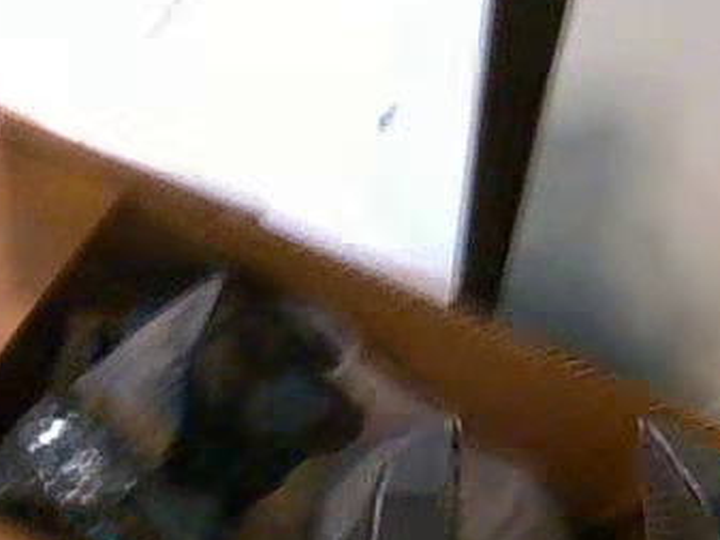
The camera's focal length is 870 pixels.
Please tell me the depth of the point at 342,173 as seen from the camera.
The point at 342,173 sits about 835 millimeters away.

Identify whichever of the point at 186,334 and the point at 703,116 lies farther from the camera.
I'd go with the point at 186,334.

Camera-to-point at 116,366 range?
That's 490 millimeters.

Next, the distance between the point at 637,52 and the point at 193,280.
Roughly 310 millimeters.

